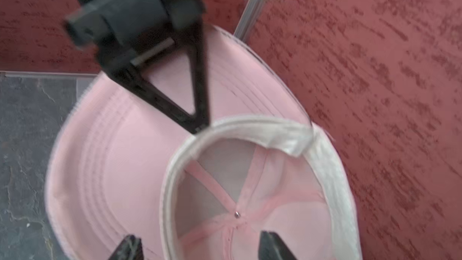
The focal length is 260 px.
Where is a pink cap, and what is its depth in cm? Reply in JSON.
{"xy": [246, 186], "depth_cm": 24.0}
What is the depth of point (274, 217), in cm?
24.3
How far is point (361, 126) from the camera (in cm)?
51.8
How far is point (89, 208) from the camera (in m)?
0.152
